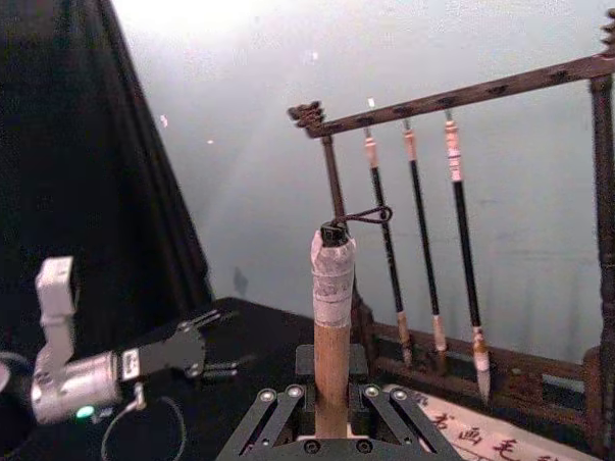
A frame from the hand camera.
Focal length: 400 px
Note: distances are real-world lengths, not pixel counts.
The direct distance between the point at (189, 268) and the point at (432, 290) works out to seventy-eight centimetres.
Measured from the camera, the point at (432, 290) is thirty-nine centimetres away.
The point at (424, 304) has a depth from the camera of fifty-seven centimetres.
The point at (424, 304) and the point at (59, 11) are one hundred one centimetres apart.
The point at (587, 233) lies at roughly thirty-nine centimetres from the camera.
As the crow flies, the point at (587, 233) to the point at (189, 140) is seventy-nine centimetres.
